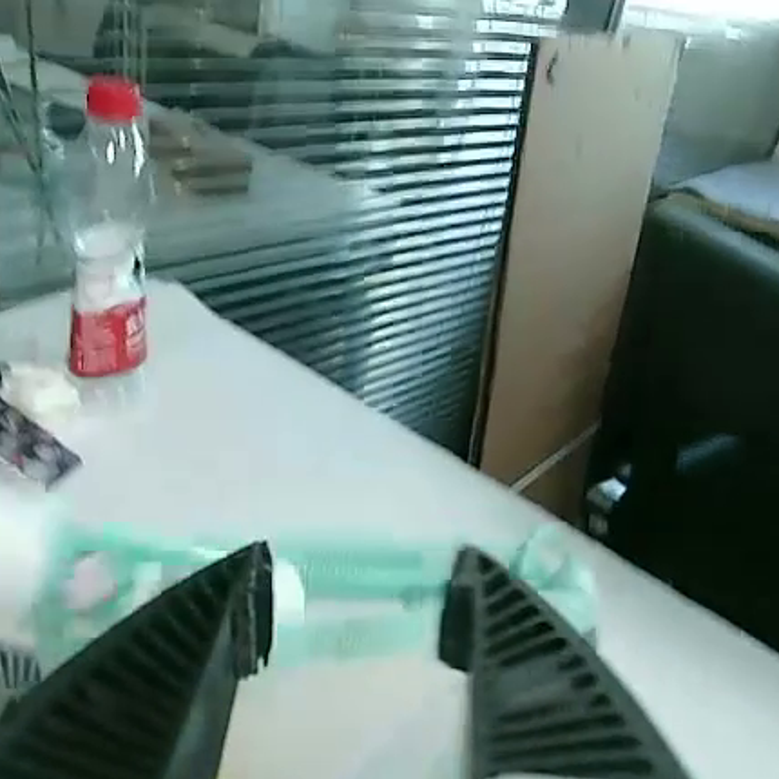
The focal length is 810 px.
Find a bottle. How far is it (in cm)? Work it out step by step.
Location: (115, 182)
Edge pixels: (103, 399), (115, 79)
Size in the image = √((115 − 103)² + (399 − 79)²) = 320 px
Actual size ≈ 20.8 cm
Depth = focal length × actual size / size in the image = 810 × 20.8 / 320 = 52.6 cm
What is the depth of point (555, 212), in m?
1.12
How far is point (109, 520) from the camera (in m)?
0.50
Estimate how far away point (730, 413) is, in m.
0.58
